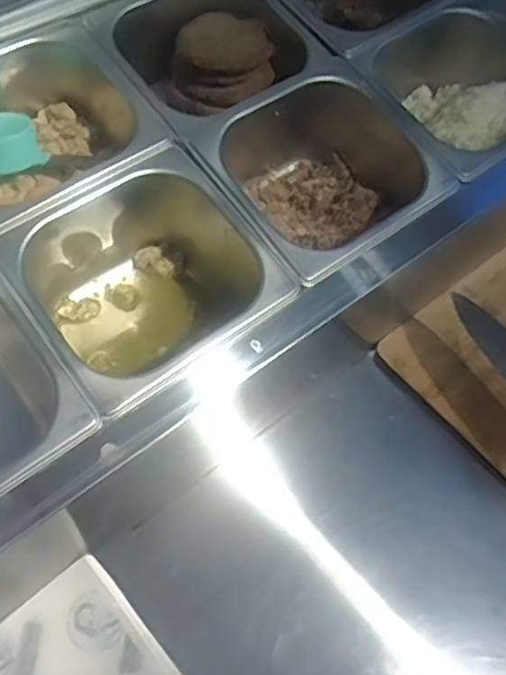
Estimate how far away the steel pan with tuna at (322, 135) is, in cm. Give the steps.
Opposite edges: (273, 89), (391, 236)
Physical size: about 16.3 cm
Size in pixels = sqrt((391 - 273)^2 + (236 - 89)^2) = 189 px
Focal length: about 690 px
Depth = focal length * physical size / size in pixels = 690 * 16.3 / 189 = 59.5 cm
